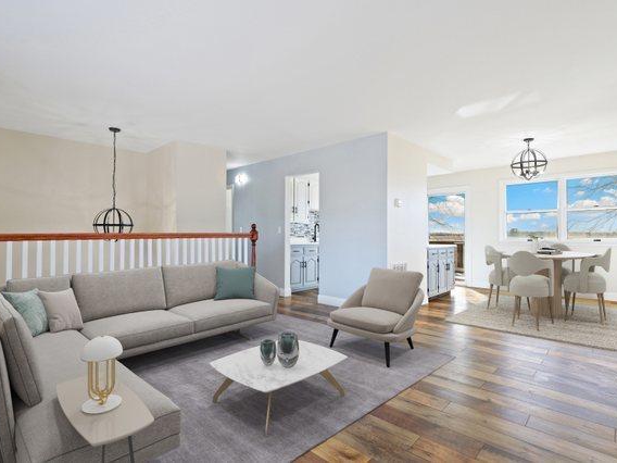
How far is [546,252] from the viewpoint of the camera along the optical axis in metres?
5.17

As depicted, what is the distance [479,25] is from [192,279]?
3.56m

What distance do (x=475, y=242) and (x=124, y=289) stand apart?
675 cm

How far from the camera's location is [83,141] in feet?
18.5

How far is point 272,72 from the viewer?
10.5ft

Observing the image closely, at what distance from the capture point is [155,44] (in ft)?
9.00

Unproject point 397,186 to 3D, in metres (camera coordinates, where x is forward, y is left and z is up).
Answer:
(5.18, -1.31, 0.67)

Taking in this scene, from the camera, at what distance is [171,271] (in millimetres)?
3945

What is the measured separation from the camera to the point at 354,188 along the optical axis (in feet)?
17.6

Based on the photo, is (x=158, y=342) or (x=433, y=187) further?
(x=433, y=187)

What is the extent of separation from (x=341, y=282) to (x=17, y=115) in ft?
15.7

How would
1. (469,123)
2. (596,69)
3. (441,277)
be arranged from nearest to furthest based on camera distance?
(596,69) → (469,123) → (441,277)

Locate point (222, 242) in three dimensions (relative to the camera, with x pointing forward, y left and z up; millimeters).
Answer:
(5084, 1228, -163)

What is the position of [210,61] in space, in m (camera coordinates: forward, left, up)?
(3.01, 0.83, 1.44)

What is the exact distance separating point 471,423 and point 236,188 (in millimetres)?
6385

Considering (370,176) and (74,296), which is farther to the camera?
(370,176)

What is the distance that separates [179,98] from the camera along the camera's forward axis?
12.6 ft

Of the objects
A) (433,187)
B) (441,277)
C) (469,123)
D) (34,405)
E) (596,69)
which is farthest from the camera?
(433,187)

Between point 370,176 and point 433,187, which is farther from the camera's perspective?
point 433,187

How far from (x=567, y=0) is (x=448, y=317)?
3.76 metres

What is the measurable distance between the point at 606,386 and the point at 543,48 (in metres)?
2.67

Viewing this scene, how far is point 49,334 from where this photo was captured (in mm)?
2789

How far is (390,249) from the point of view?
16.4 ft
